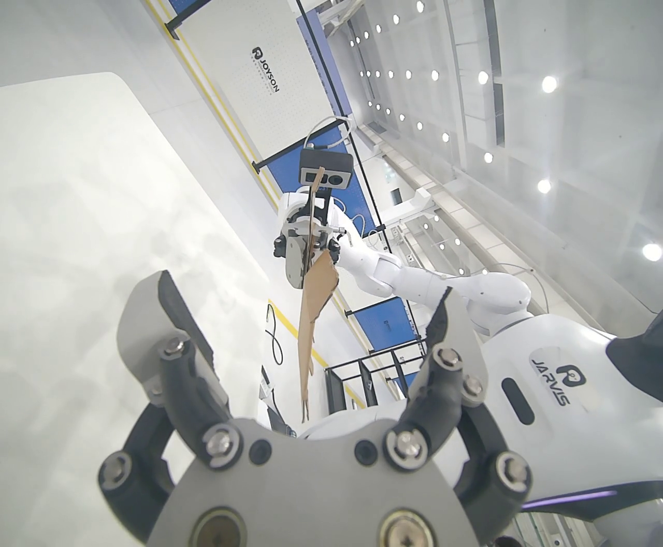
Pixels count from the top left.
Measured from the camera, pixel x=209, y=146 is 82.4 in away.
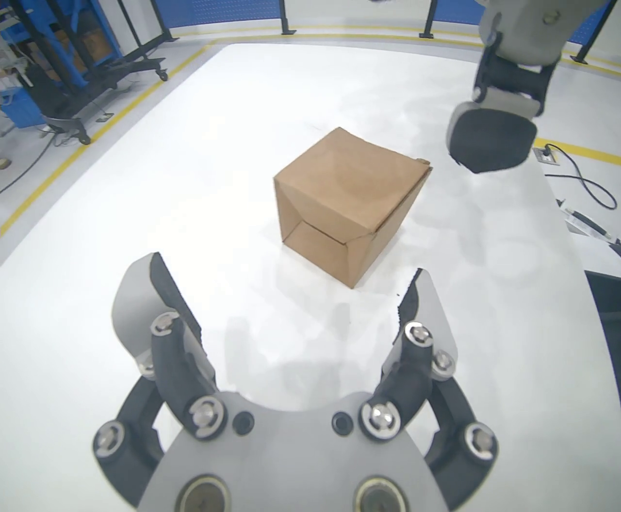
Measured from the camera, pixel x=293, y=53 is 19.4 in away.
